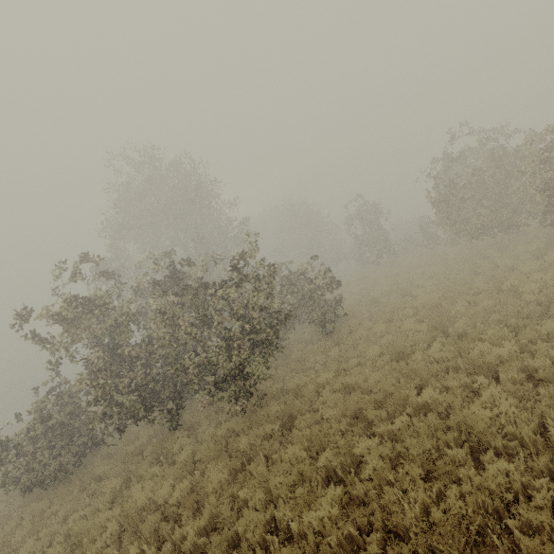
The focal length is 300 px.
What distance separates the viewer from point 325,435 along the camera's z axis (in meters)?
7.34

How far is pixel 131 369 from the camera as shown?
11.2 metres

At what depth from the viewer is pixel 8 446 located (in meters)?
10.8

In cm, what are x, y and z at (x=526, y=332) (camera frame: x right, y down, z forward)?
(644, 144, 812)

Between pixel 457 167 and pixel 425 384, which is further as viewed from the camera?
pixel 457 167

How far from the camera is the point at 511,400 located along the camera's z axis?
5.98 m

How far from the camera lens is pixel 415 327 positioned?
11365 mm

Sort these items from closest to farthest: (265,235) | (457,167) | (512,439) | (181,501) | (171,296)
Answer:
(512,439)
(181,501)
(171,296)
(457,167)
(265,235)

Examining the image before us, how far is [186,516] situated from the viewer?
6.76 m

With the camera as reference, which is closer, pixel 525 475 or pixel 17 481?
pixel 525 475

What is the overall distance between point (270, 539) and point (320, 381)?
535 cm

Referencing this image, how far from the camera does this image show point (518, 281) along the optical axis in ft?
35.4

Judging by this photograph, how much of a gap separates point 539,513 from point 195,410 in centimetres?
1201

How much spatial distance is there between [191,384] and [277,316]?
3530 mm

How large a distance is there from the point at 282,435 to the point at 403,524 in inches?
188

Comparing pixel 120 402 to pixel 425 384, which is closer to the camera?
pixel 425 384

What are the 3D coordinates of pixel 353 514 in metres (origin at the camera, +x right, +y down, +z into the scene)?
(1.21, 3.79, 4.96)

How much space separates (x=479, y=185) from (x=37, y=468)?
24.8 metres

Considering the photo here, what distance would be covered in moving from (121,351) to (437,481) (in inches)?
413

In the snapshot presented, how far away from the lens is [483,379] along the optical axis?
685cm

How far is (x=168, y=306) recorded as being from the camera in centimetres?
992

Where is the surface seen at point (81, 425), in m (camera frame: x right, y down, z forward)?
(-8.26, 6.27, 12.64)

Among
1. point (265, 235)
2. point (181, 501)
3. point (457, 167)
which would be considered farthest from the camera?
point (265, 235)
